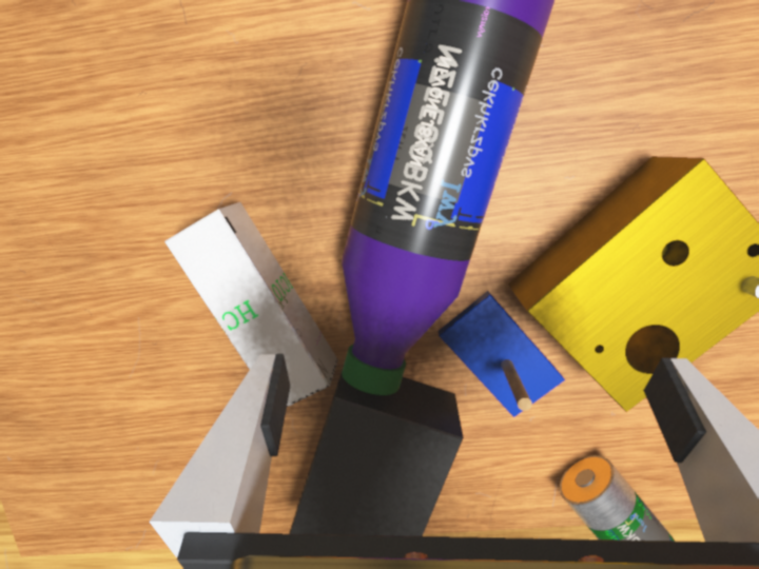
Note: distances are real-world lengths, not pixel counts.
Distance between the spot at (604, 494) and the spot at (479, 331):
10.5cm
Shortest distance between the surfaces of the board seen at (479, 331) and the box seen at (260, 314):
5.8cm
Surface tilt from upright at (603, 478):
0°
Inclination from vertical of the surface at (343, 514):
90°
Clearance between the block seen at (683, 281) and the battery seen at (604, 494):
4.7cm
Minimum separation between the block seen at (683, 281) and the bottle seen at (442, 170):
2.8cm
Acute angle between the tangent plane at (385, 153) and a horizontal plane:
47°
